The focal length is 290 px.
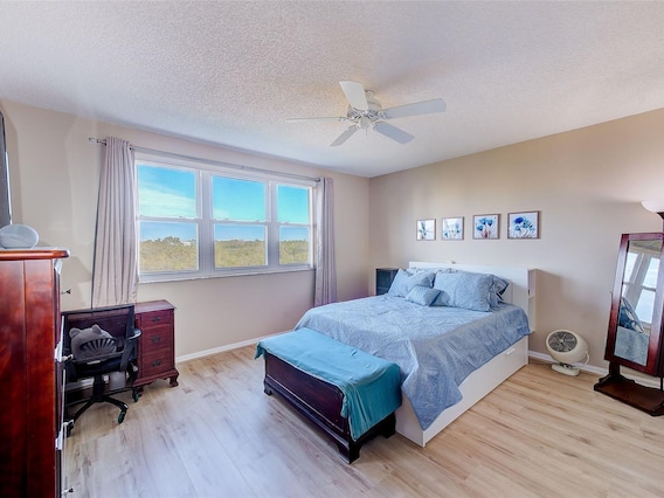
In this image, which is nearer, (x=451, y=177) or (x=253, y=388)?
(x=253, y=388)

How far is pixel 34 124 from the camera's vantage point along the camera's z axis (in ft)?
8.50

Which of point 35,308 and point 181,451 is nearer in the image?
point 35,308

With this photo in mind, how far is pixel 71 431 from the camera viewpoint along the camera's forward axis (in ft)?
7.08

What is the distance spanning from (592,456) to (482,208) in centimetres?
275

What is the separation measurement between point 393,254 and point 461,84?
123 inches

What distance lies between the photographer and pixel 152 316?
2770 millimetres

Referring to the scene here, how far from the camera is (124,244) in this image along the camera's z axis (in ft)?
9.70

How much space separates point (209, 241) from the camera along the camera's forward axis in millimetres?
3650

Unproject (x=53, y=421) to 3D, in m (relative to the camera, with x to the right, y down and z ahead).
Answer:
(-0.93, 0.58, 0.97)

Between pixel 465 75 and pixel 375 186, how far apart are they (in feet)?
10.5

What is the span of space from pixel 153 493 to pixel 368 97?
9.70ft

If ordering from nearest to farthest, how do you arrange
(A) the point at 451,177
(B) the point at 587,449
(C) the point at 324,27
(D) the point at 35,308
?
(D) the point at 35,308, (C) the point at 324,27, (B) the point at 587,449, (A) the point at 451,177

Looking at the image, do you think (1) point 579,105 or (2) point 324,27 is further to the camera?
(1) point 579,105

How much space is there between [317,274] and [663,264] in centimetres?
371

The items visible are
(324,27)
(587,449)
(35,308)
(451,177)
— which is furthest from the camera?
(451,177)

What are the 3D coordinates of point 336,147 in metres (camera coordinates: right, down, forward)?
(0.06, -1.29, 3.67)

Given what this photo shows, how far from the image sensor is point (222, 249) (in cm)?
378

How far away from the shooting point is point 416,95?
7.64 ft

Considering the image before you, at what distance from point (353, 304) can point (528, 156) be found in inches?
108

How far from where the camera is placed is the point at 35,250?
0.93 metres

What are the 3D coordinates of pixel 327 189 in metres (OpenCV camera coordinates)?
(-0.06, -0.95, 4.60)

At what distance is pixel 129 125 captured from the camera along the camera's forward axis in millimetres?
2997
